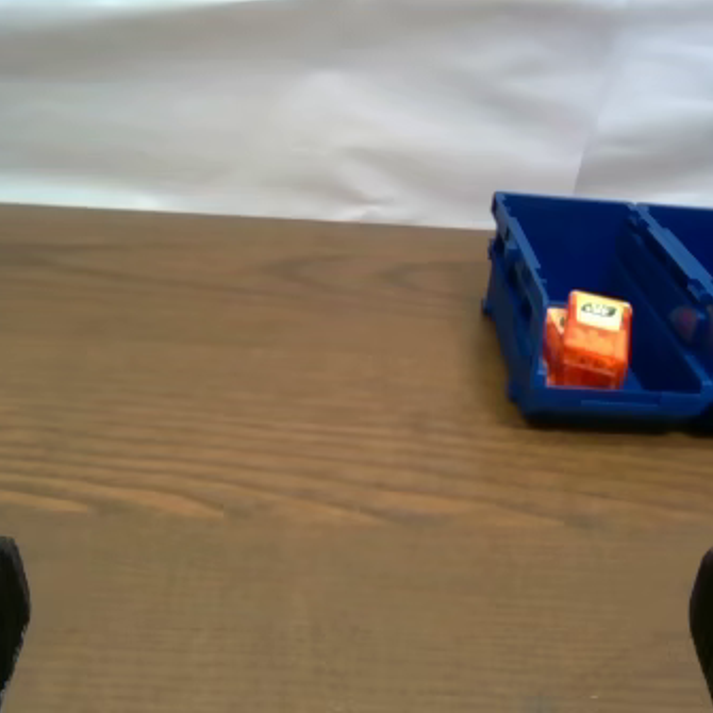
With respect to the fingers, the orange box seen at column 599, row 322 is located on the right.
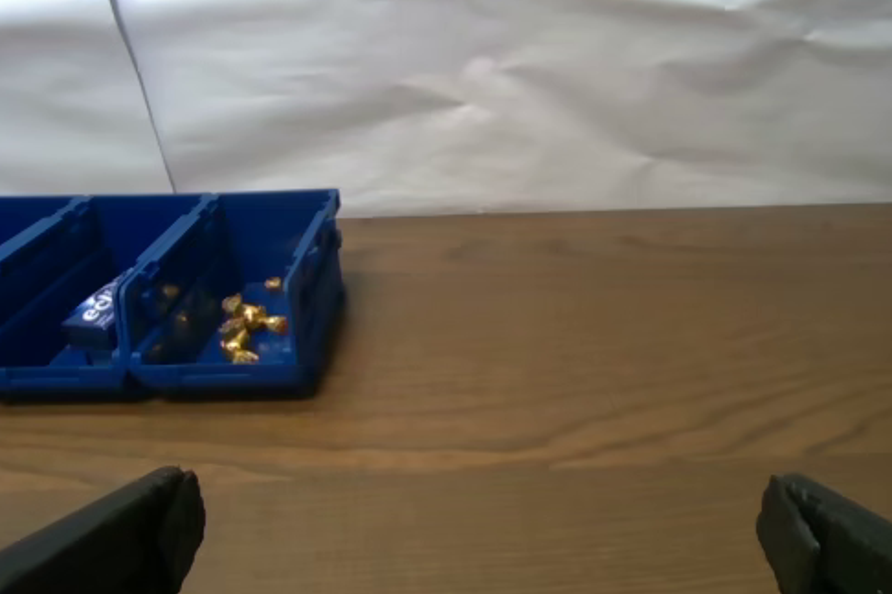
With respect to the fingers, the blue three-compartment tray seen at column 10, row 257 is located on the left.
